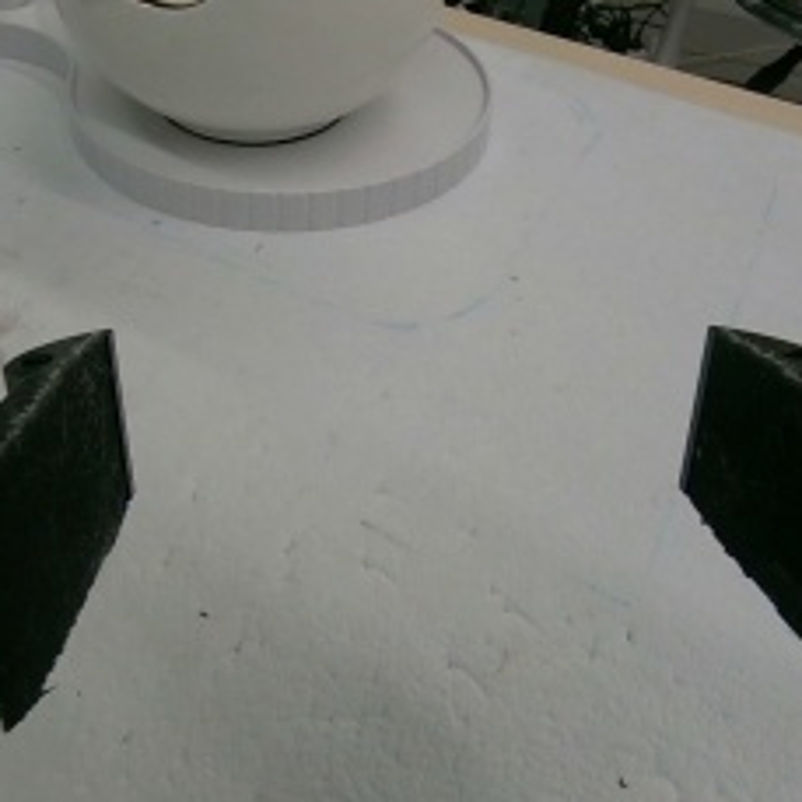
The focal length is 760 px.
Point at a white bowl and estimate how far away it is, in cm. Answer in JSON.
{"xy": [250, 68], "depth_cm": 22.7}
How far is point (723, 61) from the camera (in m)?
1.784
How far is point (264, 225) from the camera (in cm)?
25.9
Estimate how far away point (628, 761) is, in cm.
15.2
